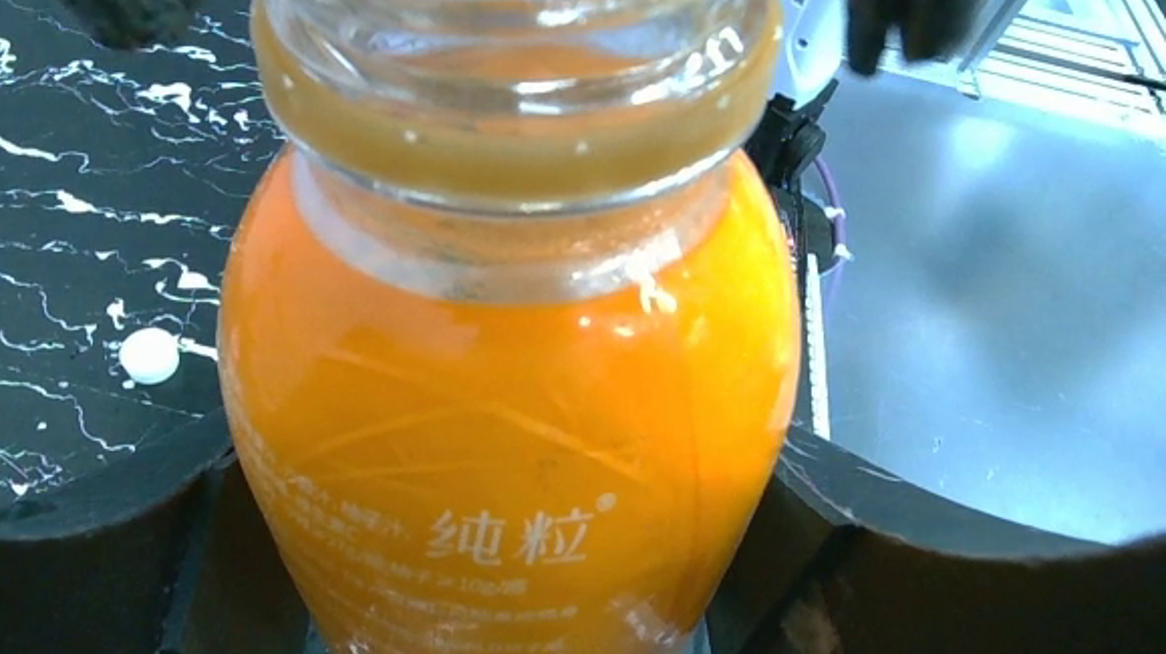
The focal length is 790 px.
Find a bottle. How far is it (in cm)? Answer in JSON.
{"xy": [510, 333], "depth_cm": 6.6}
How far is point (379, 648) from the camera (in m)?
0.092
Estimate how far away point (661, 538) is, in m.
0.077
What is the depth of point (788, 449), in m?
0.098
